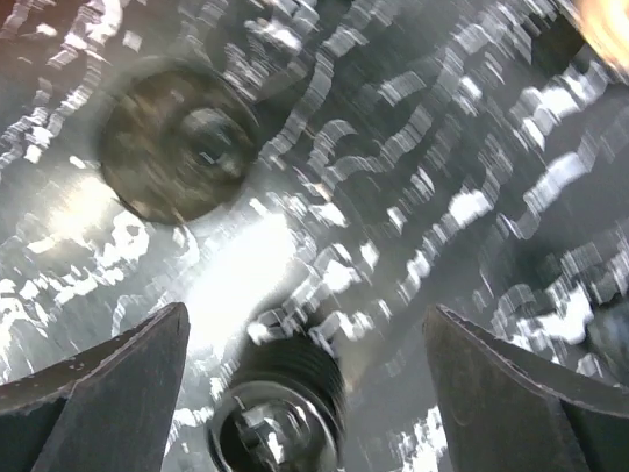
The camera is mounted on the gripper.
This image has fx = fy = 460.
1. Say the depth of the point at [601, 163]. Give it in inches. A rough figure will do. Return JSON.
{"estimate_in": 13}
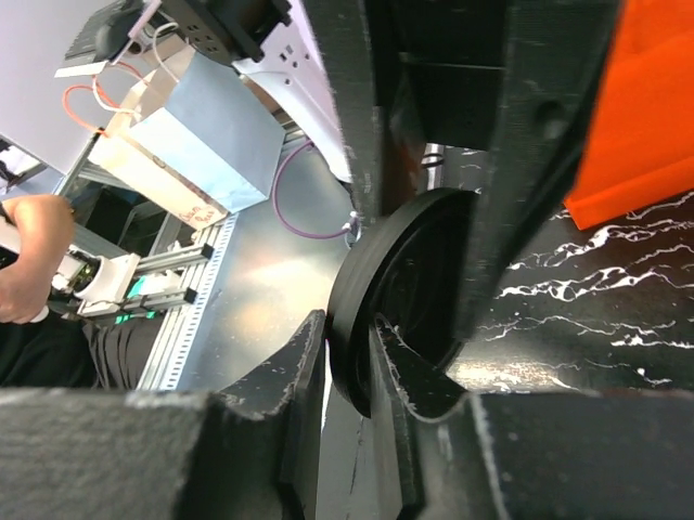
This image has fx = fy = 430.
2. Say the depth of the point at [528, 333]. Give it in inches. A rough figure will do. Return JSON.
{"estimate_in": 19}
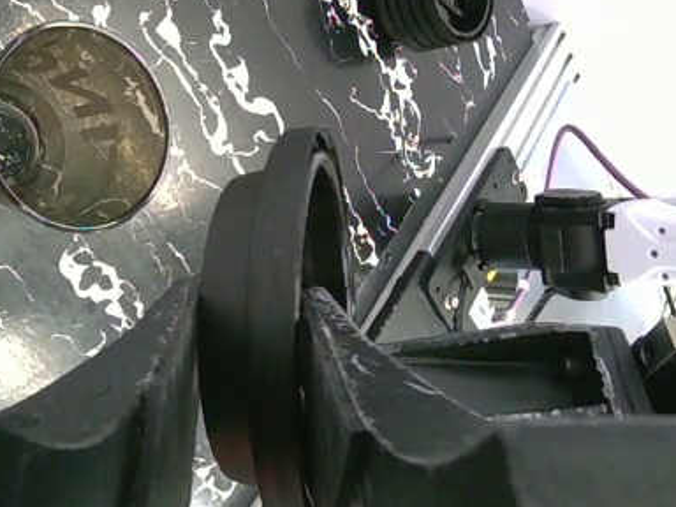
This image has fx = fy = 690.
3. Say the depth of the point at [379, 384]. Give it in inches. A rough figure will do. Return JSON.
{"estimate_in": 4}
